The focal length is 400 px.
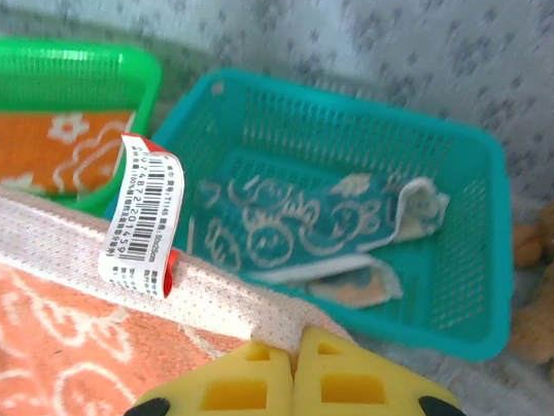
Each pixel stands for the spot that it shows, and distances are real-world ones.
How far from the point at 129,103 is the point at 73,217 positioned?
505mm

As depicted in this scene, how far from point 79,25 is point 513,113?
0.583 m

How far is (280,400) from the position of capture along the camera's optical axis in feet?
0.209

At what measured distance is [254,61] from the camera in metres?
0.520

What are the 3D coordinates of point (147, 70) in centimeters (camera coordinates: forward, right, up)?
(50.0, -16.0, 17.1)

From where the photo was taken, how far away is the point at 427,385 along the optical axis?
0.218 ft

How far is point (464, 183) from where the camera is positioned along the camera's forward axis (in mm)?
449

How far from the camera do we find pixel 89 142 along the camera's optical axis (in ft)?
1.685

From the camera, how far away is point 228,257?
0.438 meters

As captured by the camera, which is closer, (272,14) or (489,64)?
(489,64)

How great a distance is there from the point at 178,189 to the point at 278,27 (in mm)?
430

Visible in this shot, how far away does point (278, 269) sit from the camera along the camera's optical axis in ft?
1.382

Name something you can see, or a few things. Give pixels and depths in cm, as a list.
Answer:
- white tag (143, 227): 9.2 cm

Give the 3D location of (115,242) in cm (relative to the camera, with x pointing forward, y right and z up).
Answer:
(8.9, -3.5, -0.8)

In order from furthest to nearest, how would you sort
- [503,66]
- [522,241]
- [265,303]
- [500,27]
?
[522,241]
[503,66]
[500,27]
[265,303]

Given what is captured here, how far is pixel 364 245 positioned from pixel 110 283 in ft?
1.252

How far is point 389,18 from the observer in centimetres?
42.2

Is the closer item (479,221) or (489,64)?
(479,221)
